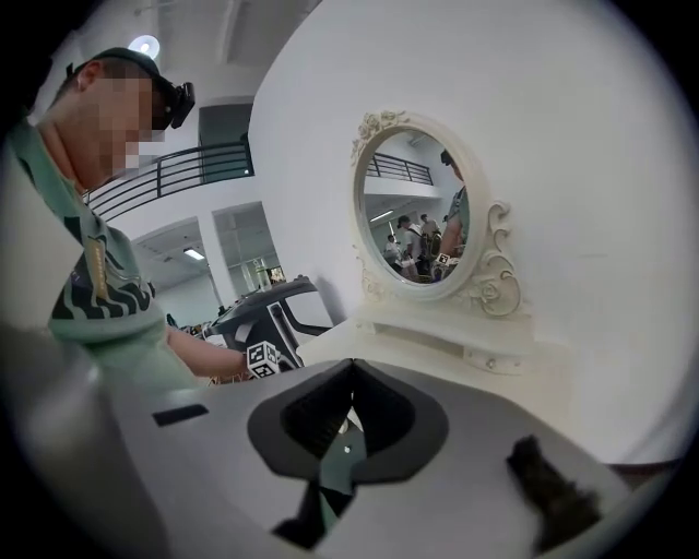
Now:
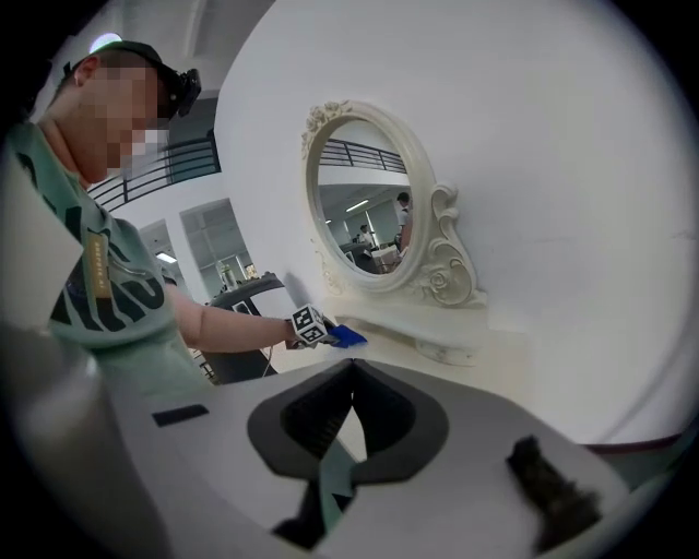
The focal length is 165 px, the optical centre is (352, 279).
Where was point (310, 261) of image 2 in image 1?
[348, 267]
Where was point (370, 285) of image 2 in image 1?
[416, 294]
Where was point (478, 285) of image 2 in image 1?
[525, 297]
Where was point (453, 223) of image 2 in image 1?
[506, 236]
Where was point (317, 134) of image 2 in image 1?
[369, 142]
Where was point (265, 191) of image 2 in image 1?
[304, 196]
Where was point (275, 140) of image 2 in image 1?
[318, 146]
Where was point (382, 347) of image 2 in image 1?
[425, 355]
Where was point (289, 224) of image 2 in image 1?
[328, 229]
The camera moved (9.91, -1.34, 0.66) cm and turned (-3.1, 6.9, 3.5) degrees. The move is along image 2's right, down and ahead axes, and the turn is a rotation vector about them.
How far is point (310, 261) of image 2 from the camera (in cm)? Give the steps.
Match in image 1: (348, 267)
Lens distortion: small
Corrected for the turn = (348, 267) rotated by (3.1, -6.9, -3.5) degrees = (327, 259)
Parallax in x = 327 - 310 = 17 px
Pixels from centre = 327 - 352 = -25 px
Depth = (focal length * move right - pixels from centre * move ahead) / parallax = (165 * 9.91 - (-25) * 0.66) / 17 = (1635.15 - (-16.5)) / 17 = 1651.65 / 17 = 97.2 cm
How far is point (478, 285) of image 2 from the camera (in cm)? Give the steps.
Match in image 1: (525, 297)
Lens distortion: too large to triangulate
Depth by eye ≈ 39.0 cm
